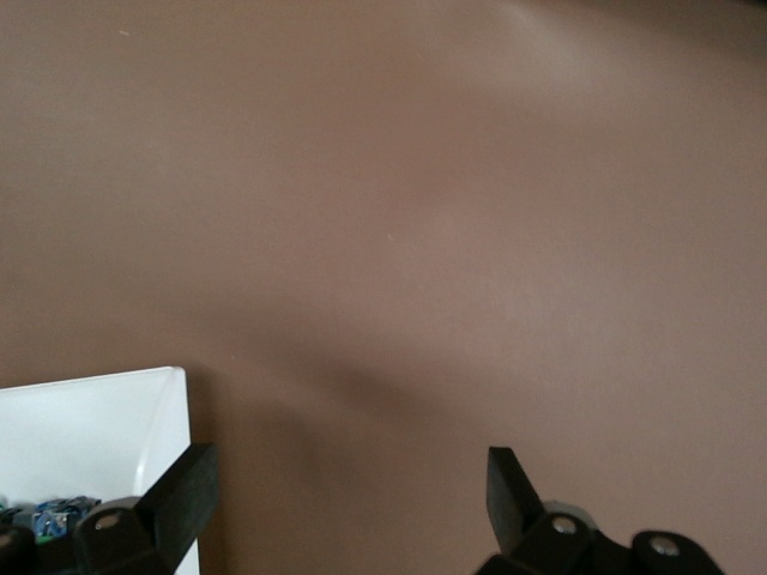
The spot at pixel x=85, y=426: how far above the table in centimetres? Around 6.3cm
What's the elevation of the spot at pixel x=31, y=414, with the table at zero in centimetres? Around 6.4cm
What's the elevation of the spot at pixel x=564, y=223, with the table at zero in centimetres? Around 0.0cm
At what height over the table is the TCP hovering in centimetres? Around 20.7cm
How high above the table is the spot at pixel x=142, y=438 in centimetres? Around 6.2cm
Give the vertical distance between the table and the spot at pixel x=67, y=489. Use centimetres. Around 6.3cm
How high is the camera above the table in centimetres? Around 37.2cm
